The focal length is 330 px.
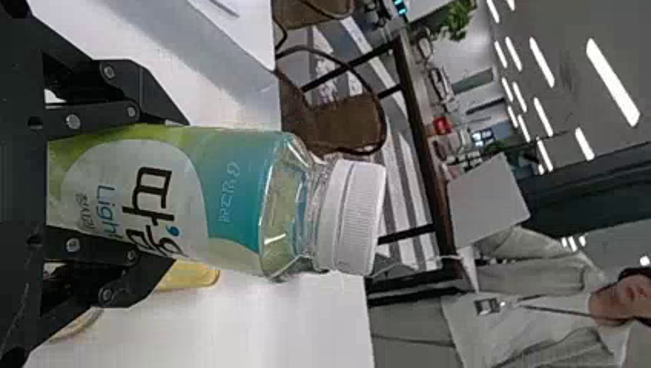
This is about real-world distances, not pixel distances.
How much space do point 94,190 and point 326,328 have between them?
0.55 metres

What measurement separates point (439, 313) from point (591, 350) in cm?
48.9

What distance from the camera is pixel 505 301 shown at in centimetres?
125.9

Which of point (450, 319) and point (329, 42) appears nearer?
point (450, 319)

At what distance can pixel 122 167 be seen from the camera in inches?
4.42

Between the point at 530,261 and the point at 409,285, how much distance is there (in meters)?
0.53

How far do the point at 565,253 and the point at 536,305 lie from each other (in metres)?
0.24

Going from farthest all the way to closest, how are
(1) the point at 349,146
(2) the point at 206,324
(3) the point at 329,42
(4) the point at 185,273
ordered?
(3) the point at 329,42 > (1) the point at 349,146 > (2) the point at 206,324 > (4) the point at 185,273

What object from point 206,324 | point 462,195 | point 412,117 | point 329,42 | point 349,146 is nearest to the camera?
point 206,324

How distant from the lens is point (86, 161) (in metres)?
0.12

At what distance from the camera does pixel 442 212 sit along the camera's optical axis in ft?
3.81

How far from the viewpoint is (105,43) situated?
38.1 centimetres

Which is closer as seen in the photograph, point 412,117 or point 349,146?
point 412,117

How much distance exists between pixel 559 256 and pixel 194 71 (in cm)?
141.1

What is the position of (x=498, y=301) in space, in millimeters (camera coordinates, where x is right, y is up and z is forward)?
(661, -456, 1265)

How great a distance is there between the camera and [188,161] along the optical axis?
10.9cm

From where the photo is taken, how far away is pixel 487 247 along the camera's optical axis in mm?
1369

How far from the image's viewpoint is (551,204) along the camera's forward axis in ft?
5.13

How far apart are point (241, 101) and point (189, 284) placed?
332 mm

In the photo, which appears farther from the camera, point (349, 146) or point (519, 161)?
point (519, 161)

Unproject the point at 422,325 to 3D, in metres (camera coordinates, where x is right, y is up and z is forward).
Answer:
(0.404, -0.598, 1.378)

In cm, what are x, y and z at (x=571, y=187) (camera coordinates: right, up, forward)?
(113.1, -2.3, 151.4)

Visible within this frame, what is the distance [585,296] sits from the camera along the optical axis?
45.09 inches
